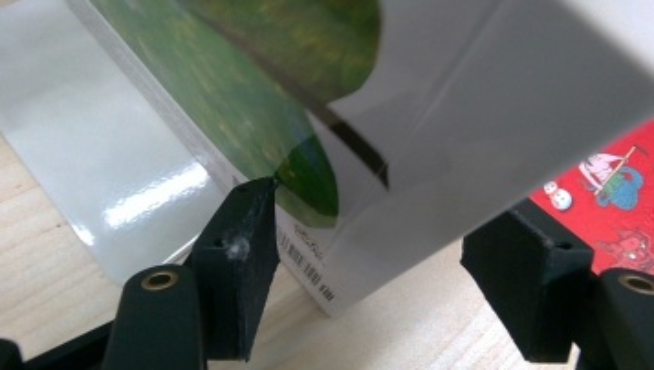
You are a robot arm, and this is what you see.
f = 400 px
How far back from the lens is the spot at <123, 195>?
1: 23 cm 2: 15 cm 3: 7 cm 4: 10 cm
2: 15 cm
How far back from the lens is the spot at <96, 297>?
1: 14 cm 2: 24 cm 3: 41 cm
1: 14 cm
How far back from the lens is the spot at <475, 317>?
1: 15 cm 2: 30 cm
1: 15 cm
How far back from the lens is the spot at <367, 365>?
1: 7 cm 2: 29 cm 3: 3 cm 4: 14 cm
4: 14 cm
How far back from the lens is the spot at <579, 262>?
1: 7 cm 2: 4 cm 3: 2 cm
1: 7 cm
